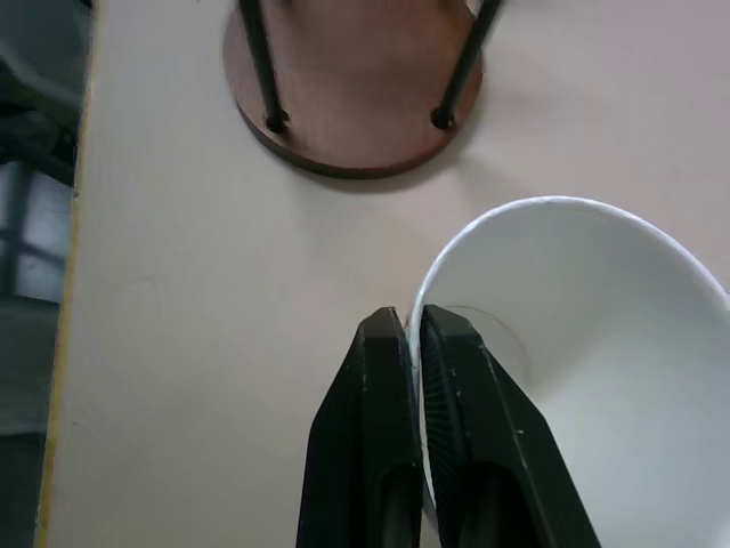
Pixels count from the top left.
<question>From this vantage point, how far off is pixel (463, 433)?</question>
<answer>6 centimeters</answer>
<question>From the viewpoint of this shot, is pixel (350, 180) under 40 centimeters away? Reply YES or NO.</question>
<answer>YES</answer>
<question>Is the separation between pixel (467, 427) and the camera under 4 centimeters? Reply YES or NO.</question>
<answer>NO</answer>
